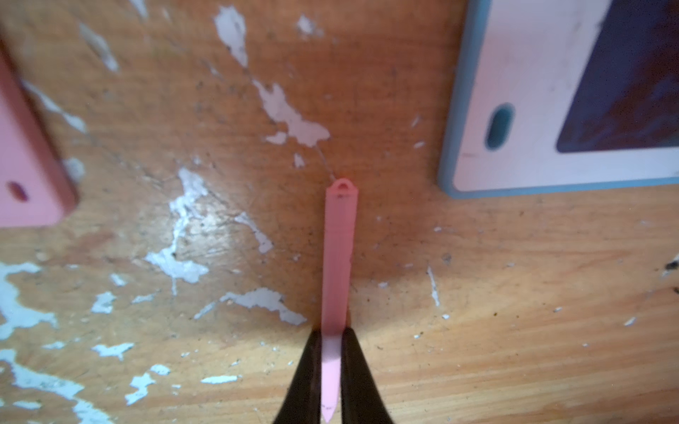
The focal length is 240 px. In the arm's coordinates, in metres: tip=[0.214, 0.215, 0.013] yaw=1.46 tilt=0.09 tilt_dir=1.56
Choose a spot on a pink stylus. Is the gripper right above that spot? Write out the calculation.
Pink stylus: at (340, 193)
Spot straight below the gripper: (335, 343)
Offset right in the picture ≈ 0.001 m
Offset up in the picture ≈ 0.063 m
Picture right, in the arm's axes = (cos(yaw), sin(yaw)) = (cos(1.46), sin(1.46)) = (0.111, 0.994)
Picture up, in the arm's axes = (-sin(yaw), cos(yaw)) = (-0.994, 0.111)
Move = offset right · picture right + offset up · picture up = 0.001 · (0.111, 0.994) + 0.063 · (-0.994, 0.111) = (-0.063, 0.008) m
New position = tip + move = (0.214, 0.215) + (-0.063, 0.008) = (0.151, 0.223) m
Distance to move = √((-0.063)² + 0.008²) = 0.064 m
Lined up (within 0.02 m)? 0.064 ≥ 0.02, so no
